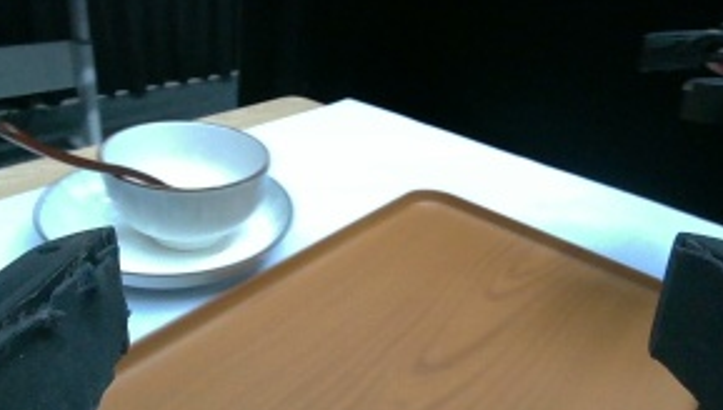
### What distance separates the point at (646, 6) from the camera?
1.028 m.

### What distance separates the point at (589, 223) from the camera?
0.530 m.

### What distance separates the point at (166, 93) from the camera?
2.542 m.

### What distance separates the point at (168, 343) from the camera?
0.303 m.

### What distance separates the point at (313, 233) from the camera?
0.443 m.

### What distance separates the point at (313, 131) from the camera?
0.657 m.

